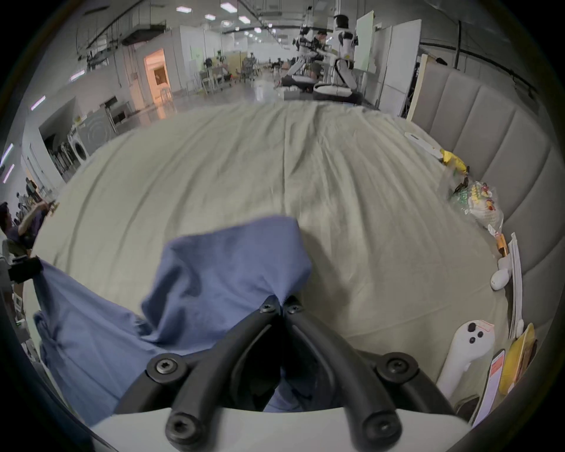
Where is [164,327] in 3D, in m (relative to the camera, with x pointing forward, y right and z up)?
(0.112, -0.110, -0.095)

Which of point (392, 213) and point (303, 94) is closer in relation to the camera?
point (392, 213)

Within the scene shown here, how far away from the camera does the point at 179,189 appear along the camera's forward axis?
24.7 cm

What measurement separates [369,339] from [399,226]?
0.511ft

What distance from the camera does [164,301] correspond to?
131 mm

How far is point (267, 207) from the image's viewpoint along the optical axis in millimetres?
223

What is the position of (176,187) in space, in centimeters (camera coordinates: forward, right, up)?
(25.2, -18.7, 6.9)

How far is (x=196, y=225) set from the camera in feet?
0.675

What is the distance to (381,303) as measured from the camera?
0.483ft

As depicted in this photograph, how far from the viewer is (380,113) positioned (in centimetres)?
54.7

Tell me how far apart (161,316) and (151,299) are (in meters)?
0.020

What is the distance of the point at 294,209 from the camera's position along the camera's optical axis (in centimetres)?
21.9

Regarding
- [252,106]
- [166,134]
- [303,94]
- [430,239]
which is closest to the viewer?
[430,239]

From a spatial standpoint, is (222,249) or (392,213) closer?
(222,249)

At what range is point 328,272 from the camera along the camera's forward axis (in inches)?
6.74

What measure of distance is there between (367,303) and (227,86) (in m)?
5.822

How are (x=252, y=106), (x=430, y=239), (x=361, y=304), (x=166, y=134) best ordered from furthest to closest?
1. (x=252, y=106)
2. (x=166, y=134)
3. (x=430, y=239)
4. (x=361, y=304)

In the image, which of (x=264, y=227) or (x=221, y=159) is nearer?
(x=264, y=227)

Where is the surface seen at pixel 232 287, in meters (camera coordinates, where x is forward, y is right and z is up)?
(0.140, -0.045, -0.055)

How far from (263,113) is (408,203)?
48.0cm

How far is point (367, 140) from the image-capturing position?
13.84 inches

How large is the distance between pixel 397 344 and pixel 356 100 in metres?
2.670

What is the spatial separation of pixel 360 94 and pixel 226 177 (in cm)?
260.7
